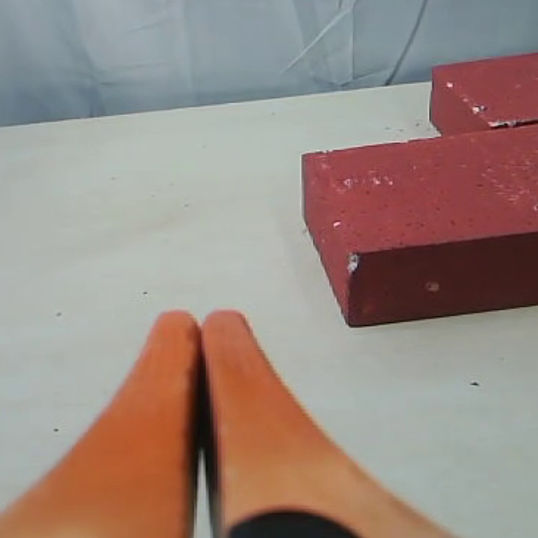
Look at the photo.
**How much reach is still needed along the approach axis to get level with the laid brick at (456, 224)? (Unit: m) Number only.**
0.256

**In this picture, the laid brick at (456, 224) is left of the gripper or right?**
right

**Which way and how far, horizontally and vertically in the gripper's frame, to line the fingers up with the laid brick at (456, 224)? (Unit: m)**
0.141 to the right and 0.089 down

